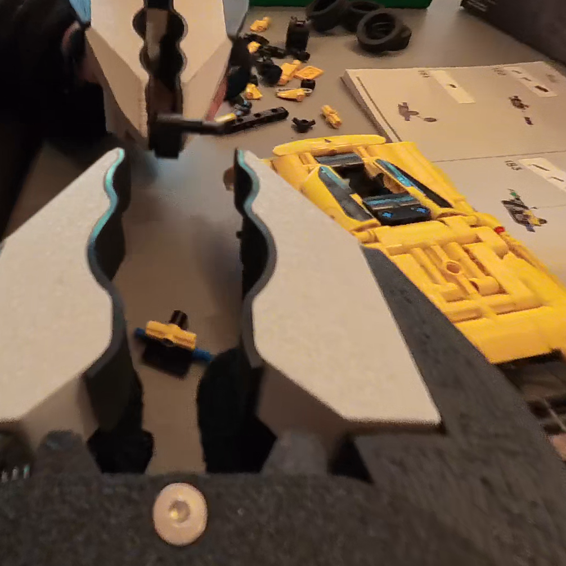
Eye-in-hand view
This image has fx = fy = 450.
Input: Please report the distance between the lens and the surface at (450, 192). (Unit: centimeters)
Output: 25.4 centimeters
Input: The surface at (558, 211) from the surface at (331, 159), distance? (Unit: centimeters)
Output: 14.1 centimeters
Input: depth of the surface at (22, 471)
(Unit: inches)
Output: 2.5 inches
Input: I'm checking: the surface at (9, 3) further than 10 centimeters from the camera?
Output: yes
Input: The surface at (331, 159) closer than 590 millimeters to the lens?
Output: yes
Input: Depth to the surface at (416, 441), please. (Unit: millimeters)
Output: 70 millimeters
